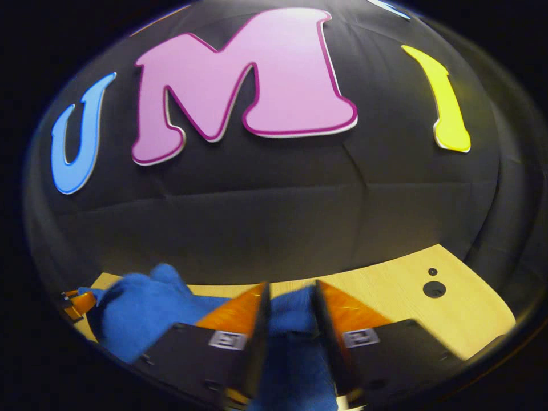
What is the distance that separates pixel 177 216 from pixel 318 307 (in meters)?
0.262

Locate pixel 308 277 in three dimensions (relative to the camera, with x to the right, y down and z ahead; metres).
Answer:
(0.070, 0.171, 0.347)

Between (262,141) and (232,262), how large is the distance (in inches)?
9.51

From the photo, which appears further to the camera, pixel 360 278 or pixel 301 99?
pixel 360 278

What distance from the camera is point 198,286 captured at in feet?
1.171

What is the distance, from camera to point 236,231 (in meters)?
0.289

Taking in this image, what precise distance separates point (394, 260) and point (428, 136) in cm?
31.7

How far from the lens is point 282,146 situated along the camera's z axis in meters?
0.232

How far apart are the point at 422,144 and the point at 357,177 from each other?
15.6cm

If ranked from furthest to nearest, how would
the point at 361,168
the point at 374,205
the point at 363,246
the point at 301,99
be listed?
the point at 363,246, the point at 374,205, the point at 361,168, the point at 301,99

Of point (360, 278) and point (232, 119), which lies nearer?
point (232, 119)

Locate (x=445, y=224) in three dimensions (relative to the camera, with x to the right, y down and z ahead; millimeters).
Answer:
(435, 52, 308)

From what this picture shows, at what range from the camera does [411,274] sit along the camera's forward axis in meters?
0.282

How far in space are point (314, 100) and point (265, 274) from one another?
0.347m

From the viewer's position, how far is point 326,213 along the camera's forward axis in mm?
279

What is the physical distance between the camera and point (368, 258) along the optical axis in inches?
13.16

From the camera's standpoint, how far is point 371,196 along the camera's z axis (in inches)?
10.50

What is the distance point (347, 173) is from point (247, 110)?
17.4cm

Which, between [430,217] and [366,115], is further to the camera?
[430,217]

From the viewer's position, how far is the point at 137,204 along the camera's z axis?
0.854 feet

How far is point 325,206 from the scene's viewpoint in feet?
0.897

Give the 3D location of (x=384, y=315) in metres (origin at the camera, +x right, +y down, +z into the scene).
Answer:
(0.182, 0.211, 0.211)

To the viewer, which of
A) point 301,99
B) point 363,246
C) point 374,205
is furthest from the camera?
point 363,246
